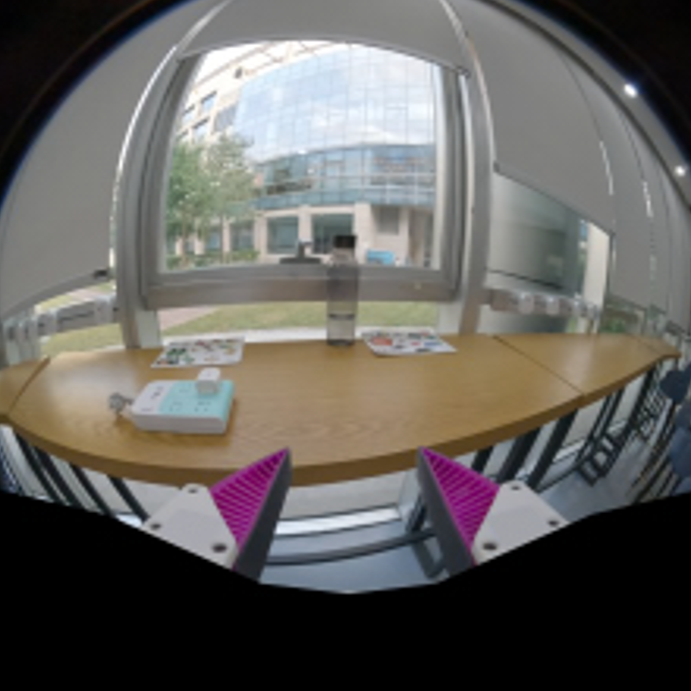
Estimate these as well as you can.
Which sits in front relative to the camera, point 277,221 or point 482,387? Closer: point 482,387
i need the depth for point 491,394 It's about 0.45 metres away.
Tell me how far into the scene point 274,435 sits, measured from the camera. 0.34 metres, roughly.
Relative to the camera, is point 378,463 farther off than point 422,265? Reply YES or NO. NO
